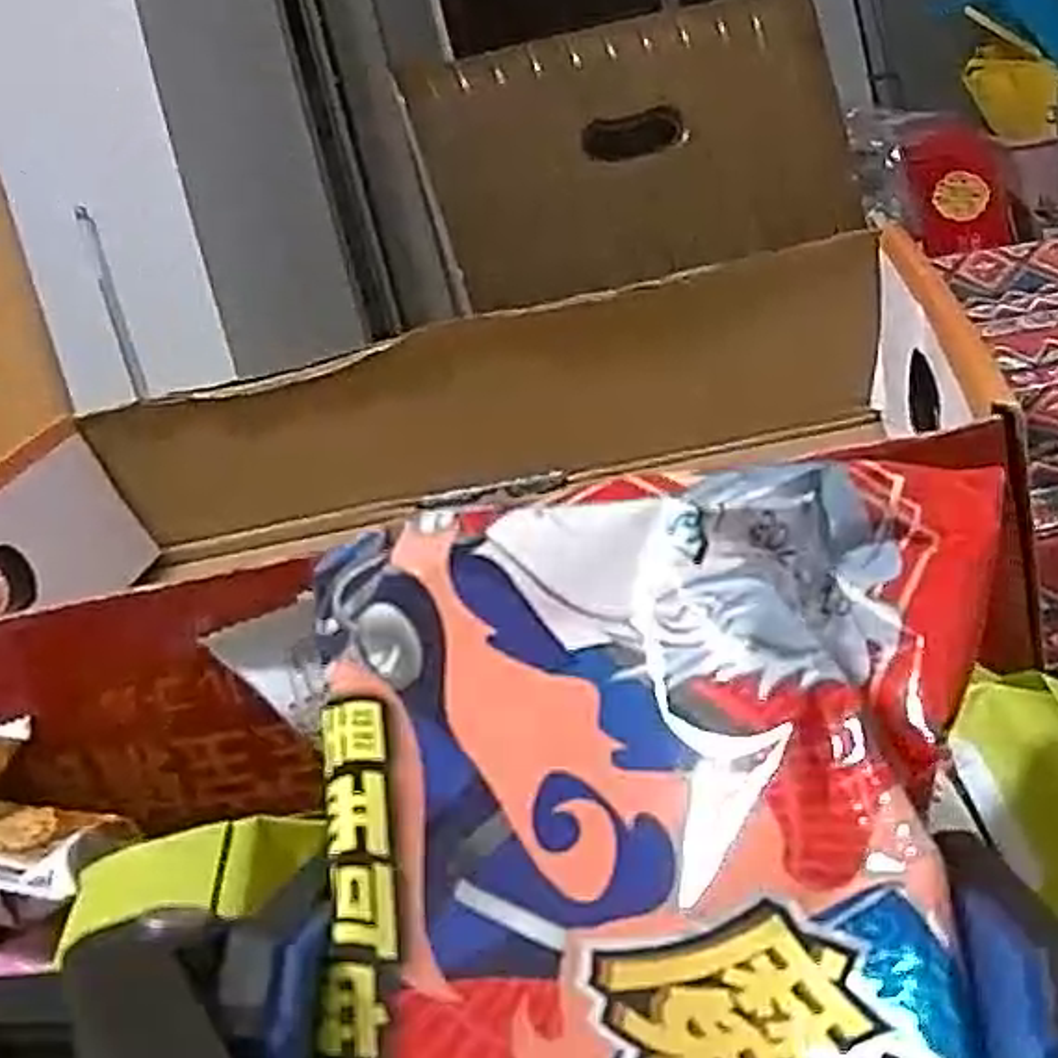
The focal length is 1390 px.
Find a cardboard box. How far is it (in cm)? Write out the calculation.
Position in the image: (669, 143)
Opposite edges: (430, 197), (837, 105)
Size in the image = √((837 - 430)² + (197 - 105)²) = 417 px
Physical size ≈ 37.2 cm
Distance = focal length × physical size / size in the image = 1390 × 37.2 / 417 = 124.0 cm
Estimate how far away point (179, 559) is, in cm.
51.5
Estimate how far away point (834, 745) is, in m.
0.12
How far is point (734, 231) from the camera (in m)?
1.20
